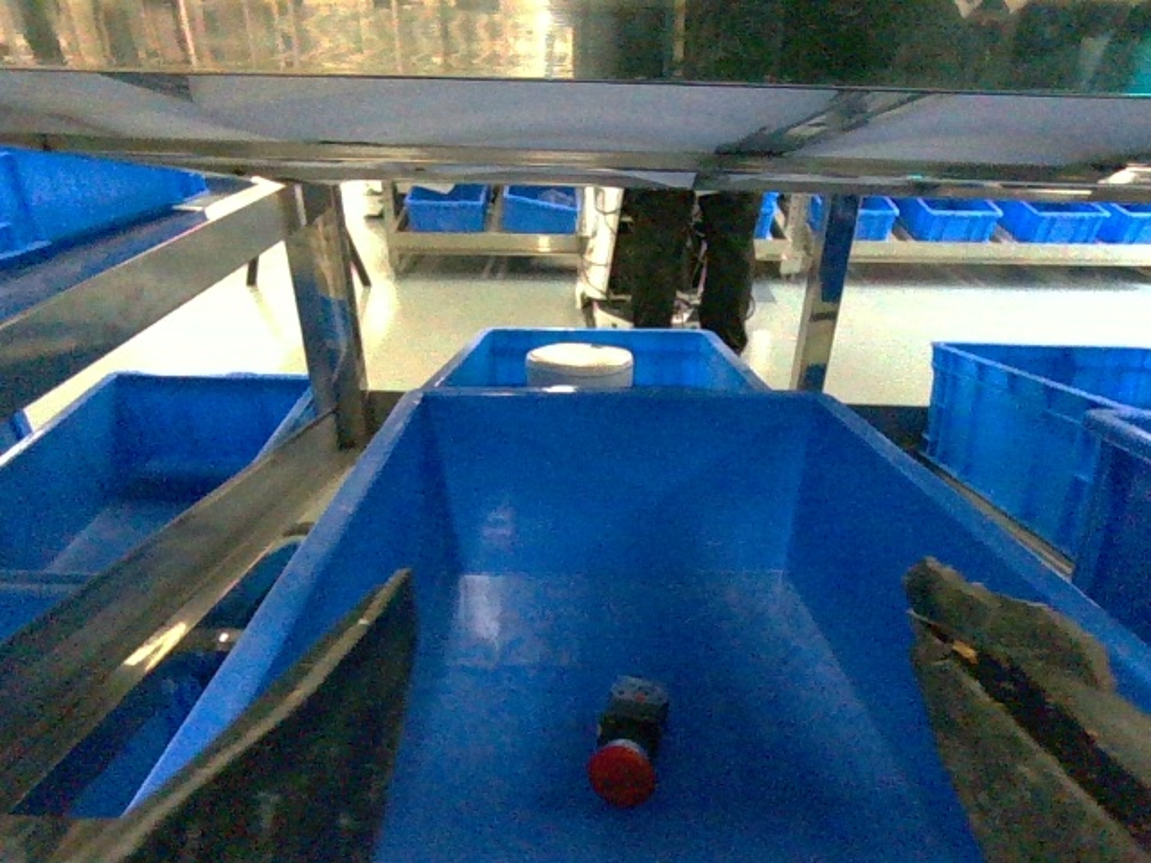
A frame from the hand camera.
> What does the red button measure across? (Unit: centimetres) Number only.
3.6
> Say which is more distant from the camera: the red button or the white cylinder.
white cylinder
> Looking at this photo, is the large blue container at (673, 358) or the blue bin at (1009, 435) farther from where the picture was taken?
large blue container
> Please estimate how far the red button at (621, 772) lies from the blue bin at (1009, 435). (Unit: centimetres) Number only.
66.8
